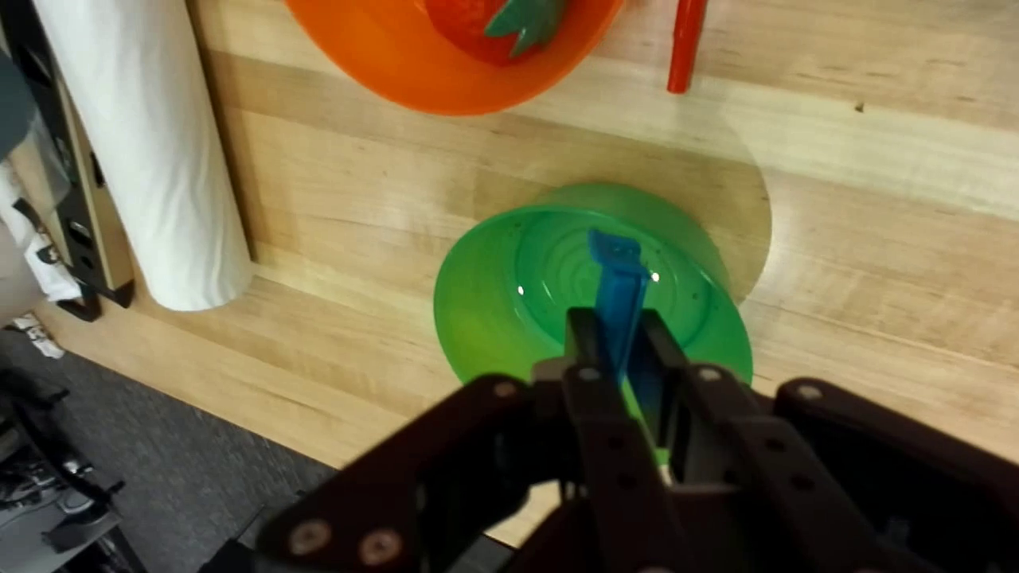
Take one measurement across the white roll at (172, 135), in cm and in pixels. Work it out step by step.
True size ≈ 6.3 cm
Endpoints: (98, 164), (214, 119)
Size in the image = sqrt((214 - 98)^2 + (164 - 119)^2) = 124 px
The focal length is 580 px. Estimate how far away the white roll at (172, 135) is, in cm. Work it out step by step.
Distance from the camera = focal length * true size / size in the image = 580 * 6.3 / 124 = 29.5 cm
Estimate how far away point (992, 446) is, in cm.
22.9
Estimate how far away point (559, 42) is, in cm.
18.1
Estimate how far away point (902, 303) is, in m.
0.212
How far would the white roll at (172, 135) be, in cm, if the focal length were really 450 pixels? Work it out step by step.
Distance from the camera = focal length * true size / size in the image = 450 * 6.3 / 124 = 22.9 cm
